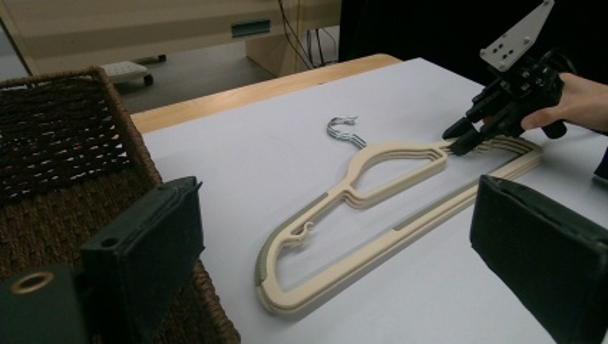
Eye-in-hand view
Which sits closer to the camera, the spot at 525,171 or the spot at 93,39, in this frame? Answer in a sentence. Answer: Comparing the spot at 525,171 and the spot at 93,39, the smaller distance from the camera belongs to the spot at 525,171.
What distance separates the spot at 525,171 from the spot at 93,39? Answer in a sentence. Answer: The distance of the spot at 525,171 from the spot at 93,39 is about 1450 mm.
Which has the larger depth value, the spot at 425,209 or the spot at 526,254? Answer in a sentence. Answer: Comparing the spot at 425,209 with the spot at 526,254, the object at greater depth is the spot at 425,209.
